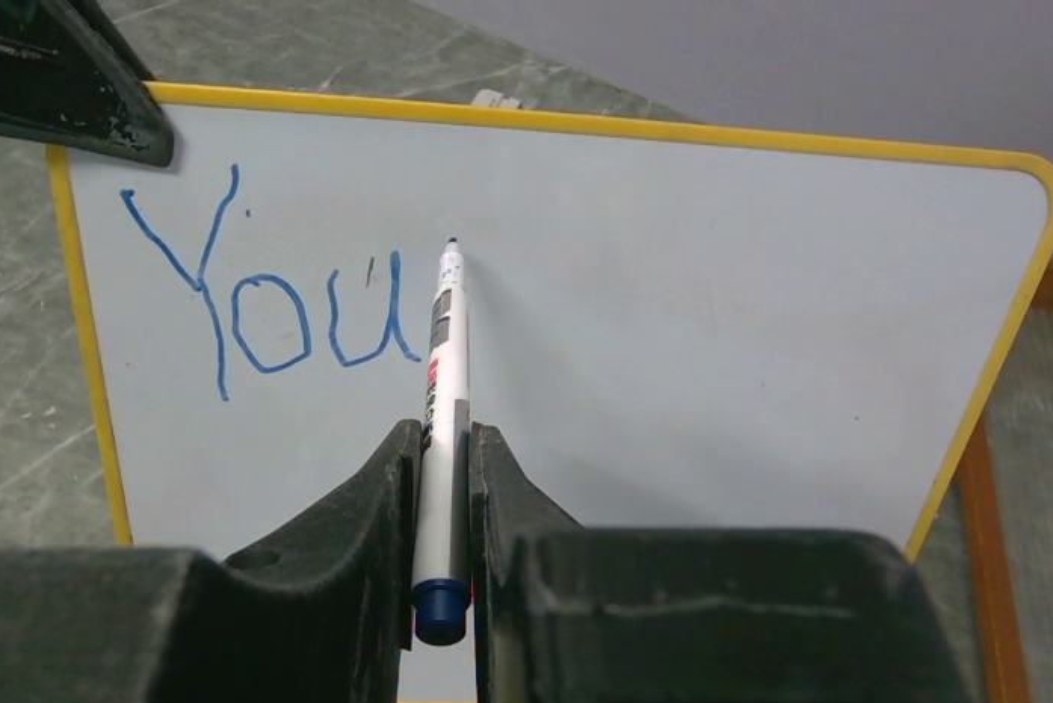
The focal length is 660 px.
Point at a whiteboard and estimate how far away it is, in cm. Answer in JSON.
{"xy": [750, 291], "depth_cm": 23.3}
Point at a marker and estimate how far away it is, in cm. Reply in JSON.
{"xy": [438, 567], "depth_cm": 10.9}
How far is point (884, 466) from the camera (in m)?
0.266
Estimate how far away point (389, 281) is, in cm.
23.0
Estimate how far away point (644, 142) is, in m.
0.212
